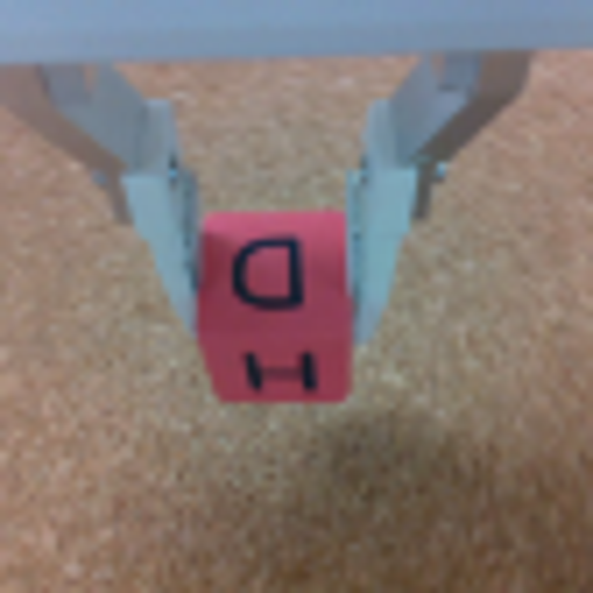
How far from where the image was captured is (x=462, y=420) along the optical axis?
25.2cm

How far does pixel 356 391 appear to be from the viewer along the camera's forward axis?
10.30 inches

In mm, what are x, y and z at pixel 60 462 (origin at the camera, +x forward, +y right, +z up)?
(257, -84, -57)

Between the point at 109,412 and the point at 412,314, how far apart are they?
4.57 inches

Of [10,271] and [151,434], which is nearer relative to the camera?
[151,434]

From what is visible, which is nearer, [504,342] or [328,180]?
[504,342]

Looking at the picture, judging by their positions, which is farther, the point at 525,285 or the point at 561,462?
the point at 525,285

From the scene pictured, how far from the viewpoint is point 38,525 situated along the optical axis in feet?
0.801

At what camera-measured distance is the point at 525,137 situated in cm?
32.0

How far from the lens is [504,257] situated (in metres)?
0.287

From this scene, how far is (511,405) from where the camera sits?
0.253m

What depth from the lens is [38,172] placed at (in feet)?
1.104

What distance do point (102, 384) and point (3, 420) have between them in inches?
1.42

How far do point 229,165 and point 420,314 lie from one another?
0.112 meters

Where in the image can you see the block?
(278,307)

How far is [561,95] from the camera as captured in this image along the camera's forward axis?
1.089ft

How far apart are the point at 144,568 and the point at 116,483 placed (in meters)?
0.031

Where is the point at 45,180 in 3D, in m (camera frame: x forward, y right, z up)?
(0.334, -0.115, 0.053)
